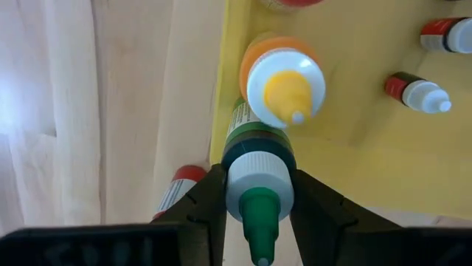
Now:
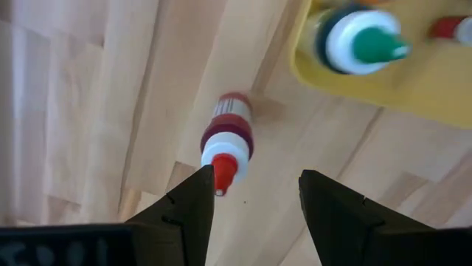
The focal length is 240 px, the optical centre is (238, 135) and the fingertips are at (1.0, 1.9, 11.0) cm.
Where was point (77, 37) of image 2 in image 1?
[30, 130]
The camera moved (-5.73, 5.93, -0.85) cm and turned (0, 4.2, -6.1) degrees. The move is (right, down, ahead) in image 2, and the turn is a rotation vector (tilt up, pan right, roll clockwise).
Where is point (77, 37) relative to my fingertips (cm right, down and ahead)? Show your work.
In image 1: (30, 130)
Lens distortion: small
Corrected for the turn = (30, 130) rotated by (0, -4.2, 6.1) degrees = (-1, 105)
Disparity in x = -1 - 77 = -78 px
Pixels from centre = -1 - 238 = -239 px
Depth = (focal length × move right - pixels from centre × move ahead) / disparity = (240 × (-5.73) - (-239) × (-0.85)) / (-78) = (-1375.2 - 203.15) / (-78) = -1578.35 / (-78) = 20.2 cm
Right of the camera ≈ -13.7 cm
Down from the camera ≈ -8.4 cm
Offset = (right, down, depth) - fingertips = (-13.7, -8.4, 20.2) - (1.0, 1.9, 11.0) = (-14.7, -10.3, 9.2) cm
Between the fingers? no
